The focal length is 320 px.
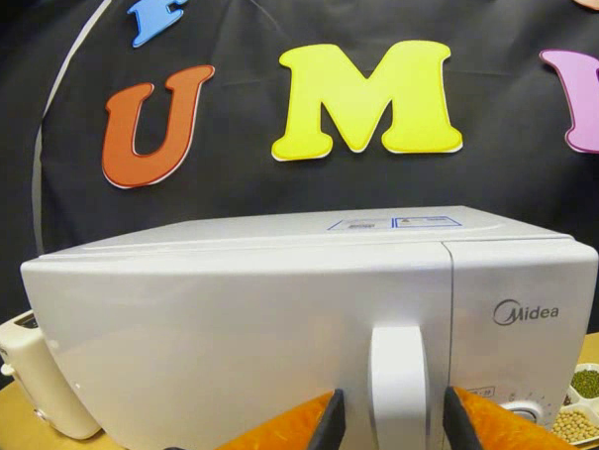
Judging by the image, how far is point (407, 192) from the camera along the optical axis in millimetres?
498

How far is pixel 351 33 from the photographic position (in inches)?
20.86

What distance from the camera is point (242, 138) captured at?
569mm

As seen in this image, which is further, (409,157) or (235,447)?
(409,157)

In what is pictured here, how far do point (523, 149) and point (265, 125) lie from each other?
0.461m

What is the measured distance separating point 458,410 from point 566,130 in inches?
23.29

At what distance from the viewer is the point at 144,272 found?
0.482 ft

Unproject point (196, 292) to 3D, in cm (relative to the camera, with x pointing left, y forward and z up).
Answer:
(4.9, 13.8, -3.3)

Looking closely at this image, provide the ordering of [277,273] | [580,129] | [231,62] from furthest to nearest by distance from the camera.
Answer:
[231,62], [580,129], [277,273]

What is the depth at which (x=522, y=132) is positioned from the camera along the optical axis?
0.432 meters

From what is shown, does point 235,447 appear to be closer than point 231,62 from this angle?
Yes

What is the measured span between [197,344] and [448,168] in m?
0.480

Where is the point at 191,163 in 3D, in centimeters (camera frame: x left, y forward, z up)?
(21.7, 58.7, 13.6)

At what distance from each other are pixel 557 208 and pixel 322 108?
0.469 meters

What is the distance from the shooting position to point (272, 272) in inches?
5.04

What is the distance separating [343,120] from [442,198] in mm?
232

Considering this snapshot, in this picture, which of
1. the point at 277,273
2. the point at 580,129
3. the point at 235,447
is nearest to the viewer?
the point at 235,447

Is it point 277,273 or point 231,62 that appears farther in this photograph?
point 231,62

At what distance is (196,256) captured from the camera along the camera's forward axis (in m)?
0.147

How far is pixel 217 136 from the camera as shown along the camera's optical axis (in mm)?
578

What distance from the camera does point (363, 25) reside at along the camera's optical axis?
525 mm

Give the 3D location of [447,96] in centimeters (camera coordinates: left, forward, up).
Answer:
(-24.2, 48.4, 27.2)

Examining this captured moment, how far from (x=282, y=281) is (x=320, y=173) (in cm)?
43.4
